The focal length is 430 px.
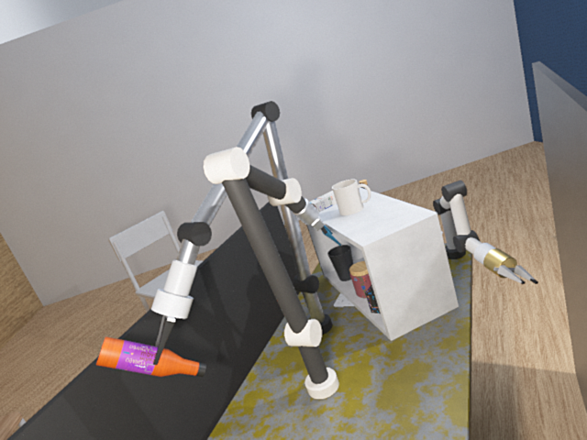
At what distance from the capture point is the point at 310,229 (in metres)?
1.622

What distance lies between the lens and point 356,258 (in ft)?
5.599

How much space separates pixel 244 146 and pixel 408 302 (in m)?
0.627

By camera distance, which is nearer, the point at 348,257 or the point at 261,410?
the point at 261,410

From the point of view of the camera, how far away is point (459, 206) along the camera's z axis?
132.2 centimetres

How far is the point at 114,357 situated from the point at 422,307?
31.91 inches

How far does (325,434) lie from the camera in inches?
38.33

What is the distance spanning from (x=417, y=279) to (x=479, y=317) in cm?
120.5

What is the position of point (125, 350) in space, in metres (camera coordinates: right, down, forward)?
(-0.361, 0.281, 0.914)

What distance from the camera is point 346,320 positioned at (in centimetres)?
137.2

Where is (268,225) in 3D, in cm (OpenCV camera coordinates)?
(-10.5, 2.1, 176.5)

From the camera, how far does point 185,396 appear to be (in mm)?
1209

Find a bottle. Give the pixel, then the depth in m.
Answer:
(145,359), 0.924 m

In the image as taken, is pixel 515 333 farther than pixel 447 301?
Yes

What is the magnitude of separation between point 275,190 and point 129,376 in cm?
58.5

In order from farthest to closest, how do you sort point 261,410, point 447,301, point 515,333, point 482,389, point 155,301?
point 515,333
point 482,389
point 447,301
point 261,410
point 155,301

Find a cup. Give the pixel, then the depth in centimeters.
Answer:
(341, 261), 153.8 centimeters

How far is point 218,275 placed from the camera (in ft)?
4.675

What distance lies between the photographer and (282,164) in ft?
4.020

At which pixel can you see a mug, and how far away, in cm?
(349, 196), 135.0 cm
